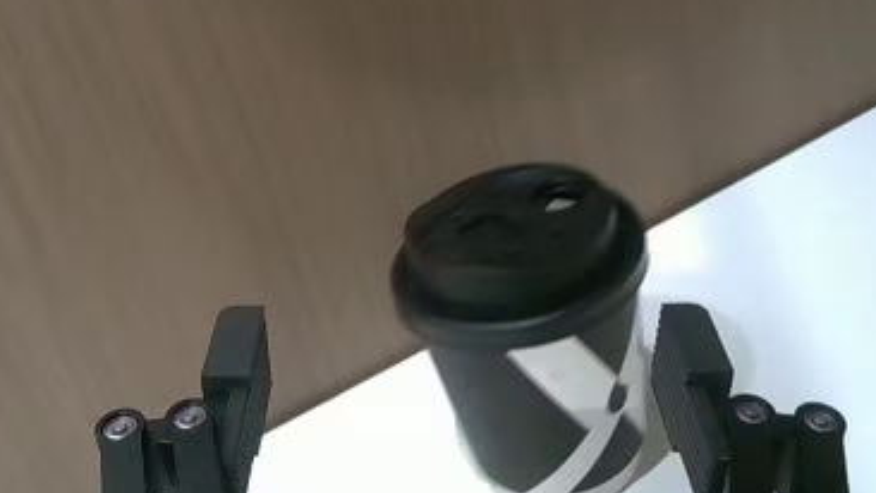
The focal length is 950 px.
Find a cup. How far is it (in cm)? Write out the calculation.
Pixel: (518, 269)
Endpoints: (425, 340), (638, 336)
Span in pixels = √((638 - 425)² + (340 - 336)²) = 213 px
Actual span ≈ 7.1 cm
Depth = focal length · actual span / span in pixels = 950 · 7.1 / 213 = 31.7 cm
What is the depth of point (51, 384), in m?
0.37
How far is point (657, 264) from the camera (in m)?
0.46
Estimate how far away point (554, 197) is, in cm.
32.4
